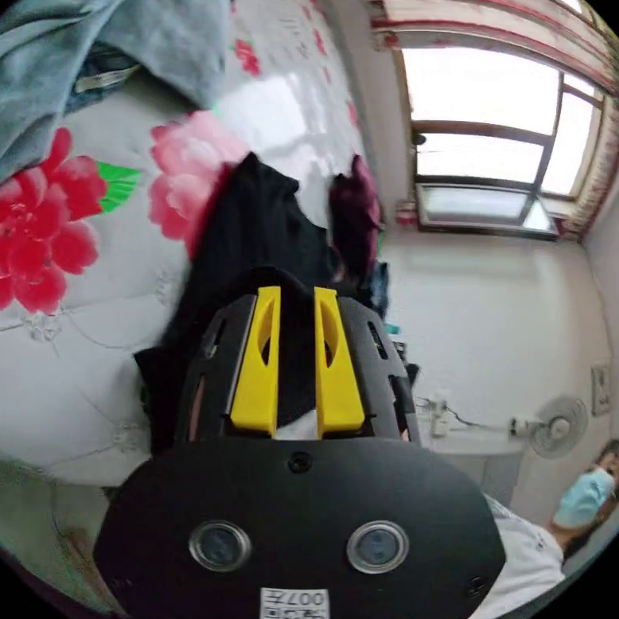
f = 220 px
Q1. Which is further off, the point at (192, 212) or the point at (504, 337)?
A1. the point at (504, 337)

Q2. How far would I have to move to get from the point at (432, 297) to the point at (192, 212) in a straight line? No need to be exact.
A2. around 2.0 m

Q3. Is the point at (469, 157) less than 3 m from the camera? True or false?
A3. true

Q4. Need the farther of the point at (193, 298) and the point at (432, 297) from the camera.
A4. the point at (432, 297)

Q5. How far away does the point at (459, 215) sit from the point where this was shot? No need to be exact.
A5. around 1.7 m

